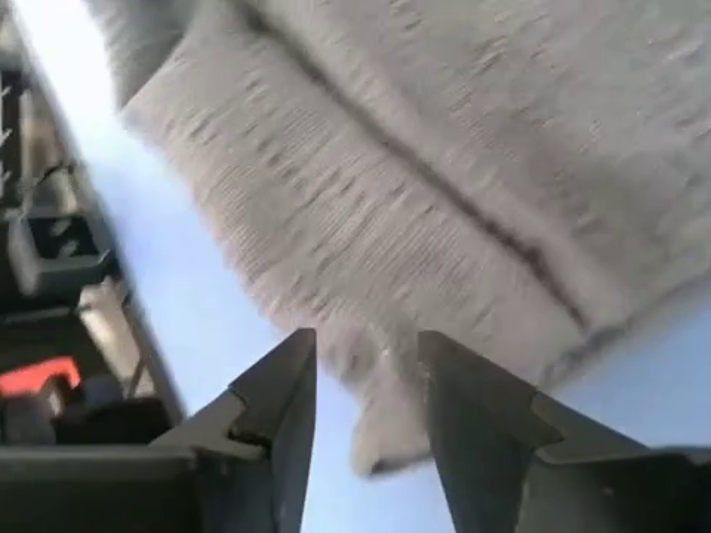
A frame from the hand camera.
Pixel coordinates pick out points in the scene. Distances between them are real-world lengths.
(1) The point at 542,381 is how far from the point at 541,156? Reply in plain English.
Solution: It's about 6.3 cm.
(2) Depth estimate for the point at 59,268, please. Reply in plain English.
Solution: Approximately 28.5 cm.
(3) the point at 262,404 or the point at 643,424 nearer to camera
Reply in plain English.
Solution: the point at 262,404
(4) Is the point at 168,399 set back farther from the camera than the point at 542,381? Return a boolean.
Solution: True
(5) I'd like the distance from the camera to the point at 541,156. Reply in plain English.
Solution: I'd say 14.0 cm.
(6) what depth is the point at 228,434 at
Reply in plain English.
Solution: I'd say 6.0 cm.
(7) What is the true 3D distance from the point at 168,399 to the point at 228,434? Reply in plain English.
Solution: Around 25.8 cm.
